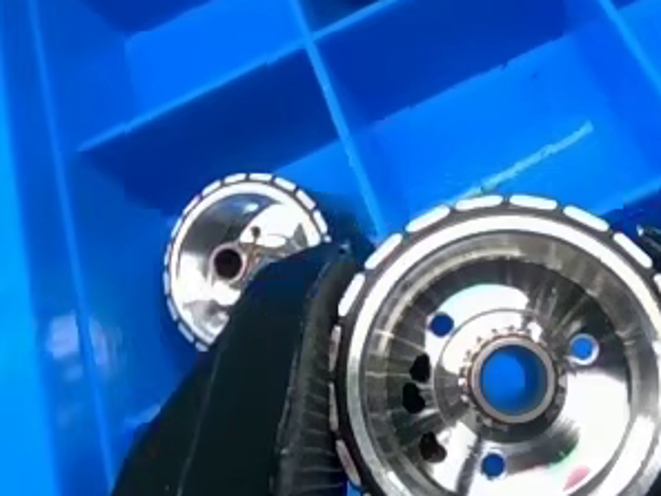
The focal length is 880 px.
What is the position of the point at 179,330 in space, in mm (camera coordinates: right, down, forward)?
(-28, 15, 170)

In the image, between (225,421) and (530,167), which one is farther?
(530,167)

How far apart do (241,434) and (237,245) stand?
100 millimetres

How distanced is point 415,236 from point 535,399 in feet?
0.068

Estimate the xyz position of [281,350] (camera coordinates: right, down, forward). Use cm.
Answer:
(-0.4, 0.9, 8.1)

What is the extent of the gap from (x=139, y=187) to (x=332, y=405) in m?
0.102

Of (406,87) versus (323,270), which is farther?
(406,87)

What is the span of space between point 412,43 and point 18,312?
89 millimetres

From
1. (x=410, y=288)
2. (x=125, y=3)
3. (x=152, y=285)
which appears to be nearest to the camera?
(x=410, y=288)

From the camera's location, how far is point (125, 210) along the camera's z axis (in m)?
0.175

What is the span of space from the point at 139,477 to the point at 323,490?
18mm

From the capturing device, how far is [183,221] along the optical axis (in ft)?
0.555

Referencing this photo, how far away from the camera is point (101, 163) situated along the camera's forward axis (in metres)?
0.172

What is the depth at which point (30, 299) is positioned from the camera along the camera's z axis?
13.5cm

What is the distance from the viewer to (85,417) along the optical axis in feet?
0.441

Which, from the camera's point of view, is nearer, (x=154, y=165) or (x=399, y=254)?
(x=399, y=254)

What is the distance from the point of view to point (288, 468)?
70mm

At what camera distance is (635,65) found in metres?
0.146

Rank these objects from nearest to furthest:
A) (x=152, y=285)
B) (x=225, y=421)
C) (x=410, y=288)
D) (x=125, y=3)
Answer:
(x=225, y=421) < (x=410, y=288) < (x=152, y=285) < (x=125, y=3)

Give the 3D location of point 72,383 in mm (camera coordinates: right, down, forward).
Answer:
(-38, 20, 135)

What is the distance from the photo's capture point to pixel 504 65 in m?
0.186

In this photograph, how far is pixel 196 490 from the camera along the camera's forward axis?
69 millimetres
